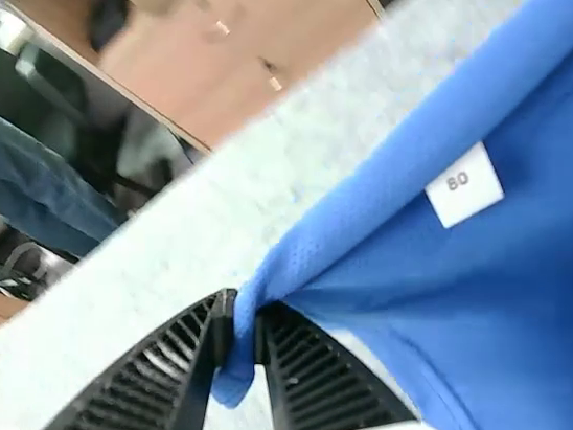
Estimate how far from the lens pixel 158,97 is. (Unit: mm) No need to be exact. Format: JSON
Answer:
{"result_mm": 1169}
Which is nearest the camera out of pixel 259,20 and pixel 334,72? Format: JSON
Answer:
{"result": "pixel 334,72"}
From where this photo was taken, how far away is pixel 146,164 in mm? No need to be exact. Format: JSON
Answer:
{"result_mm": 1699}
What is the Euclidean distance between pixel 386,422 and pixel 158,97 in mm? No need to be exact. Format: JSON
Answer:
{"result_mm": 1181}
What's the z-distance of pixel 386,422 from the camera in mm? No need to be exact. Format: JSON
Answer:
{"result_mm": 85}
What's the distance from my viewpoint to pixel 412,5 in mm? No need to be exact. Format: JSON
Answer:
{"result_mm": 297}
